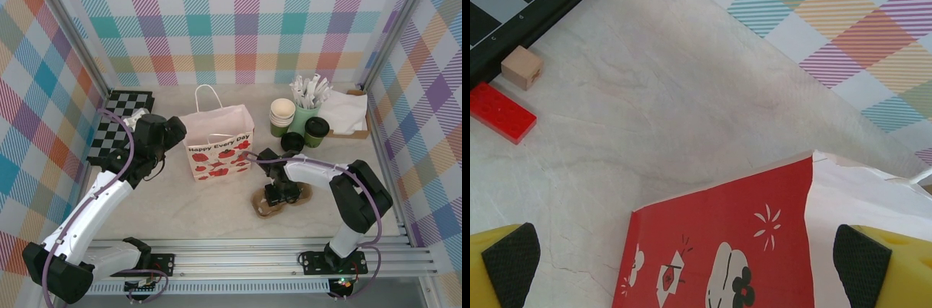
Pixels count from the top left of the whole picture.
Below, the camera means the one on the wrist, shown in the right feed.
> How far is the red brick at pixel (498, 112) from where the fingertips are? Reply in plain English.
About 11.1 inches.
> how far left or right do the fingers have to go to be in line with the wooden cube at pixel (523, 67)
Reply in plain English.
Around 6.7 inches to the left.
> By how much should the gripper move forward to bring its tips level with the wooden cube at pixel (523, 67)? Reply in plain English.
Still 9.6 inches.
